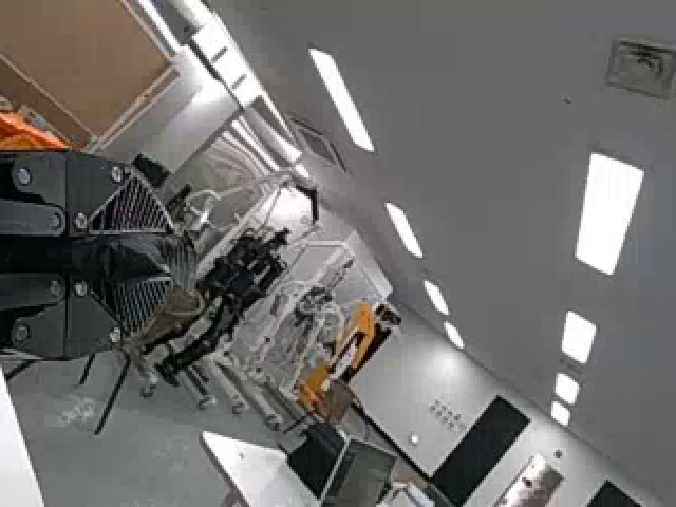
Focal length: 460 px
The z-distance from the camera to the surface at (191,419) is 3.01 m.
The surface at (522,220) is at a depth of 3.76 m.
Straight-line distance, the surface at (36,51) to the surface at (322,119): 2.82 m.
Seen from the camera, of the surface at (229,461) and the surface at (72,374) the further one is the surface at (72,374).
